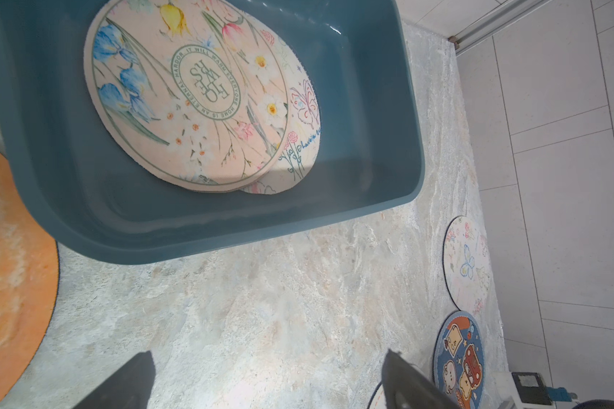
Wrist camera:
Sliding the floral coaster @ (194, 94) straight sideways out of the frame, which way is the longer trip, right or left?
right
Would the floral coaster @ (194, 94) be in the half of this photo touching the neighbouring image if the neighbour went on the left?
yes
